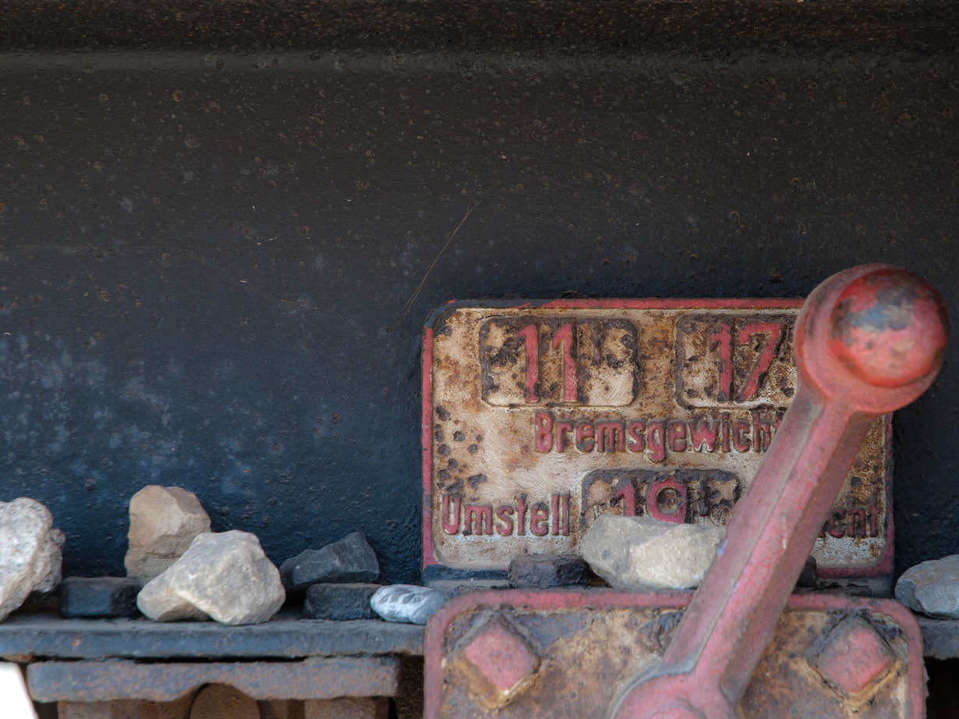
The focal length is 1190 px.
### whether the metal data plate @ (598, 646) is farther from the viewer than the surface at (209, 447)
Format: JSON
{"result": false}

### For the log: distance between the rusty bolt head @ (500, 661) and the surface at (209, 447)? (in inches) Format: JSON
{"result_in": 11.8}

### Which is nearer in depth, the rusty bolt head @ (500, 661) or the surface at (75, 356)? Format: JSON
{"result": "rusty bolt head @ (500, 661)"}

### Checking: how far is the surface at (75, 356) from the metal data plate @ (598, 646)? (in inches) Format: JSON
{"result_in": 16.5}

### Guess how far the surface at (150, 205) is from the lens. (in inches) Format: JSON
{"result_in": 31.3}

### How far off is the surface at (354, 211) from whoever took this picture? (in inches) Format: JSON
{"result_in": 31.3}

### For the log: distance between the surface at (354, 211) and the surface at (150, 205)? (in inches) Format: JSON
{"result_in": 5.4}

